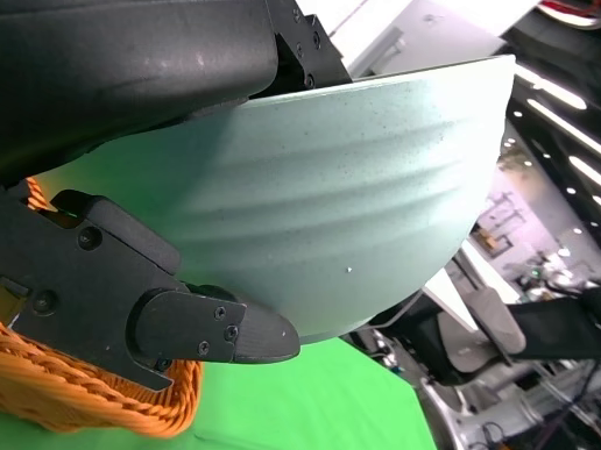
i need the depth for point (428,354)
approximately 179.7 cm
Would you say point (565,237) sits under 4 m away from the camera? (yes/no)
no
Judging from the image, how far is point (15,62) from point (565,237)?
approximately 604.2 cm
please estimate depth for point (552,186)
approximately 530.4 cm
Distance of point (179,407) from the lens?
approximately 27.7 cm
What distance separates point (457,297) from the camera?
approximately 132.3 cm
